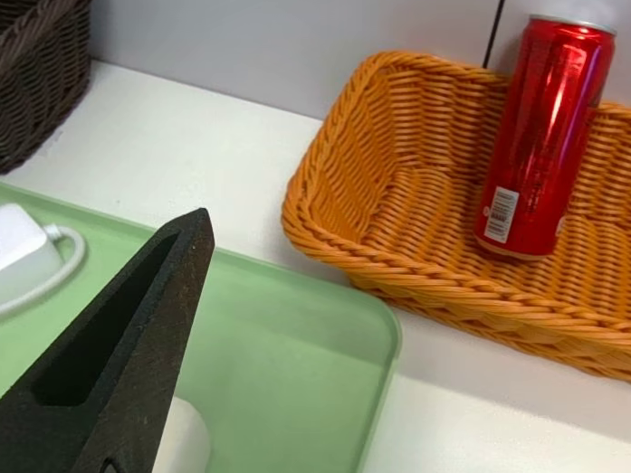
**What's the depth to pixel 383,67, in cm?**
42.4 cm

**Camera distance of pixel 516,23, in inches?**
15.3 in

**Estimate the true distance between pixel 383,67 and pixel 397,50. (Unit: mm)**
26 mm

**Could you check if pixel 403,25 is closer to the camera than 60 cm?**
yes

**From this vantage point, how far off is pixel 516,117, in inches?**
14.1 in

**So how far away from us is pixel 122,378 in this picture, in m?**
0.079 m

